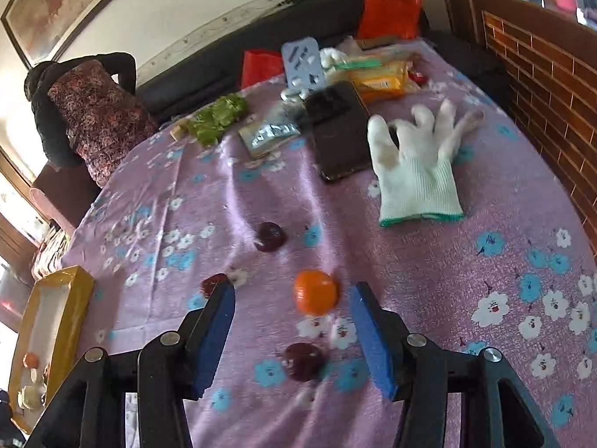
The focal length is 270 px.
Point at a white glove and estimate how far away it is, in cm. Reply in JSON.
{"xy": [416, 181], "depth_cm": 20.2}
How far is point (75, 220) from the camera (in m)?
1.173
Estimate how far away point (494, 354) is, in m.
0.062
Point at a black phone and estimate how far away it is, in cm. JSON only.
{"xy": [338, 115], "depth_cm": 32.0}
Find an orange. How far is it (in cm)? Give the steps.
Location: (313, 286)
Opposite edges: (294, 292), (337, 292)
Size in pixels = 337 - 294 = 43 px
Real size: about 3.1 cm
Distance from the camera = focal length * real size / size in pixels = 270 * 3.1 / 43 = 19.5 cm
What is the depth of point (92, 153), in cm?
85.0
